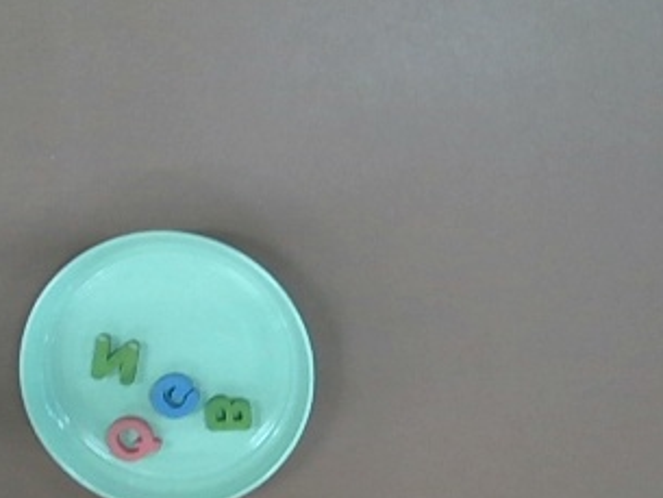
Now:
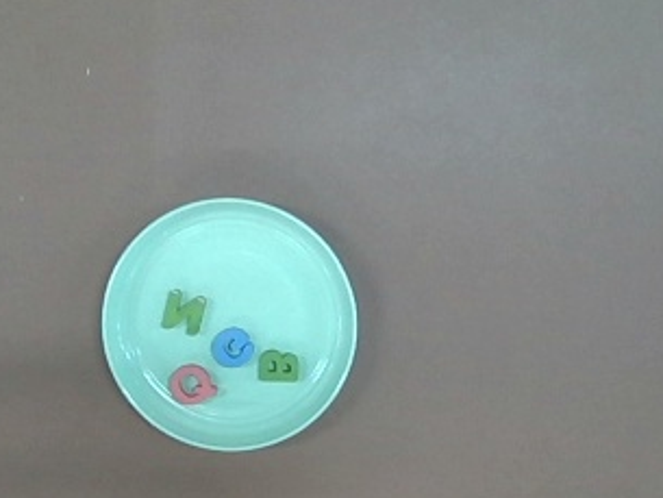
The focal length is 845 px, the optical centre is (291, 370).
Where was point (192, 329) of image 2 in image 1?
[126, 378]
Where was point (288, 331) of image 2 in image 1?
[236, 373]
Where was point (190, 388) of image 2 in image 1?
[130, 442]
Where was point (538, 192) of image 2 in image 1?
[517, 199]
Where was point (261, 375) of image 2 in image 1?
[210, 424]
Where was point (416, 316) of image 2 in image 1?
[382, 348]
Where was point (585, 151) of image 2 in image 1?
[572, 148]
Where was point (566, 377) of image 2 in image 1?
[556, 406]
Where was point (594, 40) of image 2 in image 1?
[580, 14]
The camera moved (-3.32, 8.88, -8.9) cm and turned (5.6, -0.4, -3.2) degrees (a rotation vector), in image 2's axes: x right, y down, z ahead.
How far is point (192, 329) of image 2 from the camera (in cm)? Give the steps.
In image 1: (126, 378)
Lens distortion: small
With the camera's turn undone = (126, 378) rotated by (-5.6, 0.4, 3.2) degrees = (129, 452)
Shift in y = 452 - 329 = 123 px
Pixels from centre = 452 - 370 = 82 px
Depth = (focal length * move down - pixels from centre * move ahead) / shift = (845 * 8.88 - 82 * (-8.9)) / 123 = (7503.6 - (-729.8)) / 123 = 8233.4 / 123 = 66.9 cm
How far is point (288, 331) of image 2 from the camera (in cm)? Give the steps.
In image 1: (236, 373)
Lens distortion: small
With the camera's turn undone = (236, 373) rotated by (-5.6, 0.4, 3.2) degrees = (239, 453)
Shift in y = 453 - 331 = 122 px
Pixels from centre = 453 - 370 = 83 px
Depth = (focal length * move down - pixels from centre * move ahead) / shift = (845 * 8.88 - 83 * (-8.9)) / 122 = (7503.6 - (-738.7)) / 122 = 8242.3 / 122 = 67.6 cm
